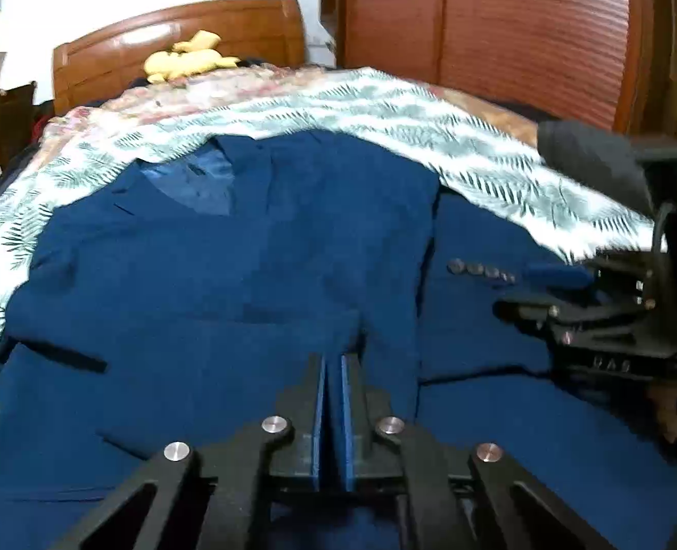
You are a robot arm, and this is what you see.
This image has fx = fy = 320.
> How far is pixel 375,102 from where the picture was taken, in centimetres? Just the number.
58.7
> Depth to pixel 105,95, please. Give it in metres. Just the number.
0.982
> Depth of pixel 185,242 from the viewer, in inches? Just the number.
8.4
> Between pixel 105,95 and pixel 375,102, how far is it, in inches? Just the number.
51.2
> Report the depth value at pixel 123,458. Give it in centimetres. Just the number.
9.4
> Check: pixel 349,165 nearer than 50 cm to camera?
Yes
